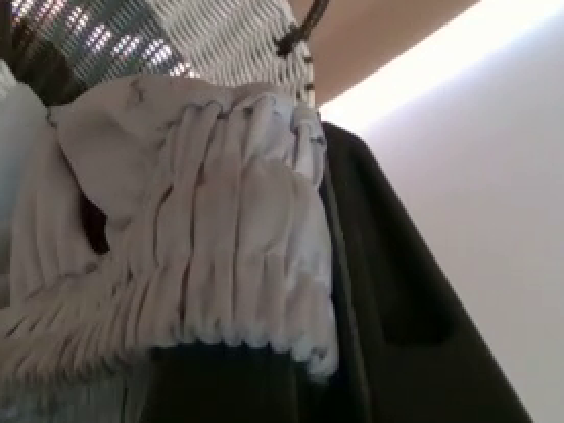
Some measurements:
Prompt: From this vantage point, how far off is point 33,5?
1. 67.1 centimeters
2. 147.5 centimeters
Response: 1

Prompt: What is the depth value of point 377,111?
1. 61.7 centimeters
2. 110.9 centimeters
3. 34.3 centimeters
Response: 2

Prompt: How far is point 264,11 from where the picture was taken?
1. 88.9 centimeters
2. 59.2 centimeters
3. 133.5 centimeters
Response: 2

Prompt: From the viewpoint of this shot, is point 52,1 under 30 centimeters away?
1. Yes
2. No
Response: 2

